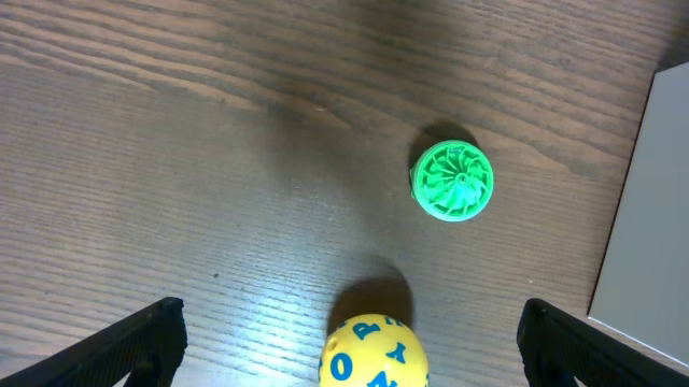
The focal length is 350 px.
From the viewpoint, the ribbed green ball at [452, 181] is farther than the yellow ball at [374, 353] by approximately 3.1 cm.
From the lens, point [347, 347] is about 19.5 cm away.
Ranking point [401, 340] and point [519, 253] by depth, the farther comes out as point [519, 253].
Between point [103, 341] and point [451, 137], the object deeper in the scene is point [451, 137].
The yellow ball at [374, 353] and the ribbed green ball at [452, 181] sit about 11.2 cm from each other.
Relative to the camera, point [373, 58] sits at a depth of 24.4 cm.
